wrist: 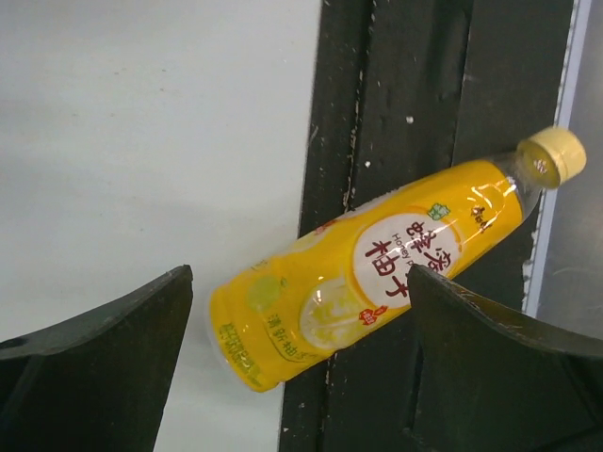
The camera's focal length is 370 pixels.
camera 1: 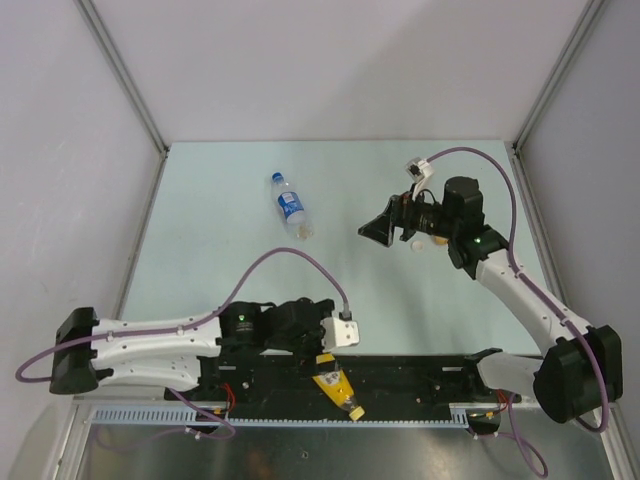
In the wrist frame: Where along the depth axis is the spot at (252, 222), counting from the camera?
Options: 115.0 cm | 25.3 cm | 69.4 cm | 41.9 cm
25.3 cm
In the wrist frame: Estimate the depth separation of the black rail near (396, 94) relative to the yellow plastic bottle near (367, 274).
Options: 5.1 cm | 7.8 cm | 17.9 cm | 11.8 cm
5.1 cm
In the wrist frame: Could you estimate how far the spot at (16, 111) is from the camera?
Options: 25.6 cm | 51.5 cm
25.6 cm
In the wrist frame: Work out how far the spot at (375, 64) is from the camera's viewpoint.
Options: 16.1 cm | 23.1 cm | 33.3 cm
23.1 cm
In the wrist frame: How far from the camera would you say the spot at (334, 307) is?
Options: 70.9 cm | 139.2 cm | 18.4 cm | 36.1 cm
18.4 cm
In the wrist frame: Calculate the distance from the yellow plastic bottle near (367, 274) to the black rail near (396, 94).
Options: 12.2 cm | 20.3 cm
12.2 cm
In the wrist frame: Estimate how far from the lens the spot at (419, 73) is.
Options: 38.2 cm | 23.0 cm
23.0 cm
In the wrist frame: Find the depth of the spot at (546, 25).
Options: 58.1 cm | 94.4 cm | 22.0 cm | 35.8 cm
22.0 cm
